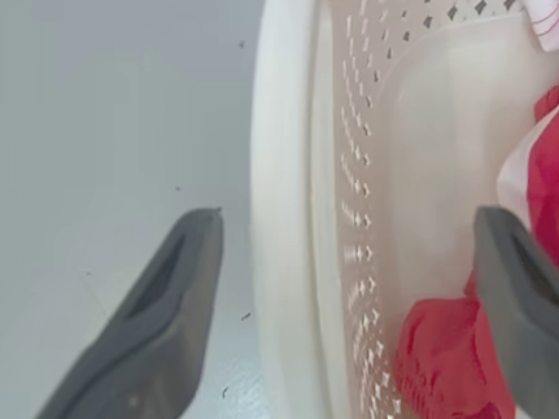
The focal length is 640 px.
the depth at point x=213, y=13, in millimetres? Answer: 291mm.
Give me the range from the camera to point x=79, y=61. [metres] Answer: 0.298m.
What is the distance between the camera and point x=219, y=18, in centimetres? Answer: 29.0cm.
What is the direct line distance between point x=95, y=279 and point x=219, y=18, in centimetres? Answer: 12.7cm.
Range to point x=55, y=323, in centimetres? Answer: 29.1cm.
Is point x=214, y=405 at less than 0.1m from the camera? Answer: No.
